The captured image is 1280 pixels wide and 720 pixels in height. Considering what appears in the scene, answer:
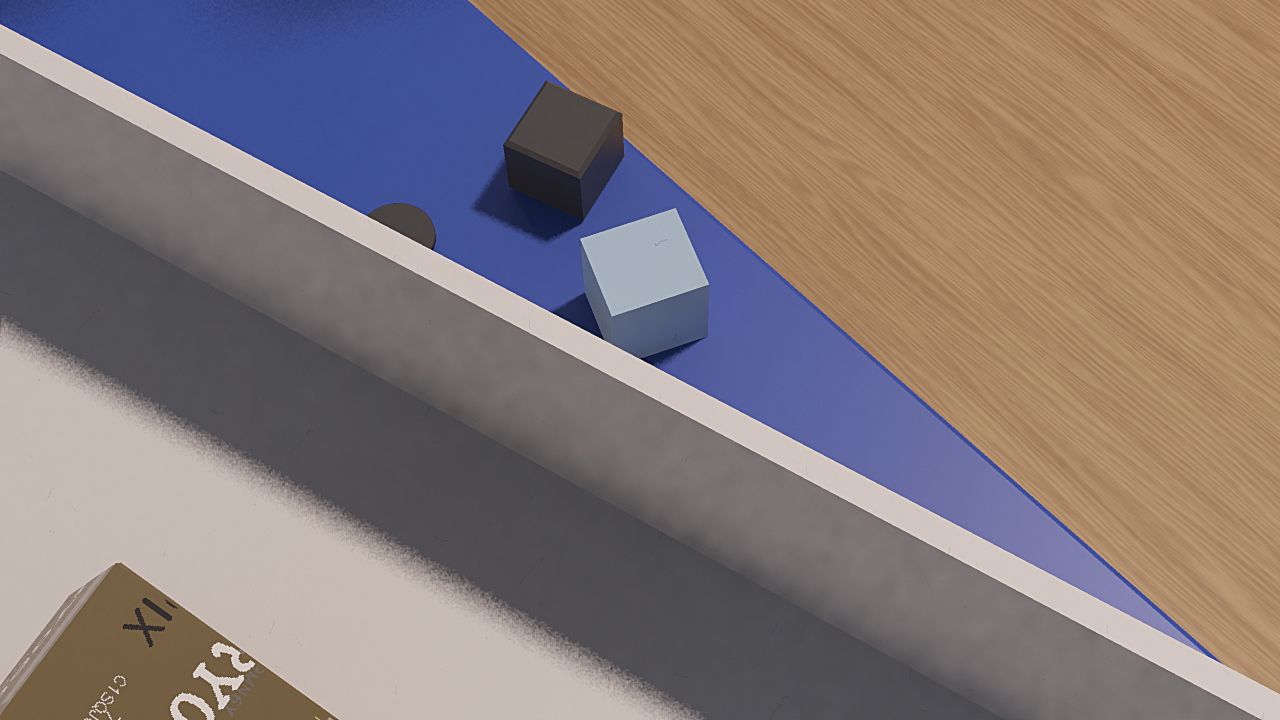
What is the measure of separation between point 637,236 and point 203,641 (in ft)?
0.54

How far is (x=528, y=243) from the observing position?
521mm

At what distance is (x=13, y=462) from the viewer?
489mm

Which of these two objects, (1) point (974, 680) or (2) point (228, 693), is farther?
(1) point (974, 680)

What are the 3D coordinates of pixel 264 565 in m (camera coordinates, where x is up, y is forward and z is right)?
(-0.049, 0.476, -0.090)

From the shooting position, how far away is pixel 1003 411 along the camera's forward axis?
1535 mm

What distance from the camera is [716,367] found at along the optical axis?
0.50 meters

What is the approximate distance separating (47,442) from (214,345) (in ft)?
0.15

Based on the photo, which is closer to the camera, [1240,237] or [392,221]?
[392,221]

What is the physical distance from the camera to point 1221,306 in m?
1.57

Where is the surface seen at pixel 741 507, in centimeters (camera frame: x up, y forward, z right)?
(-3.3, 43.7, 2.2)

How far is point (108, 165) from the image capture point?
48.0 centimetres

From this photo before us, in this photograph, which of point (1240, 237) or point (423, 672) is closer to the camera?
point (423, 672)

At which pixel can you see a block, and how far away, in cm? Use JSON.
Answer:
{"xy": [646, 285], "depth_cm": 48.4}

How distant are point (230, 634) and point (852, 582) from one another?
0.15 metres

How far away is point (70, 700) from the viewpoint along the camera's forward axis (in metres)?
0.36

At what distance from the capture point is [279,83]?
54.6 centimetres

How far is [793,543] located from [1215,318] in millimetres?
1210
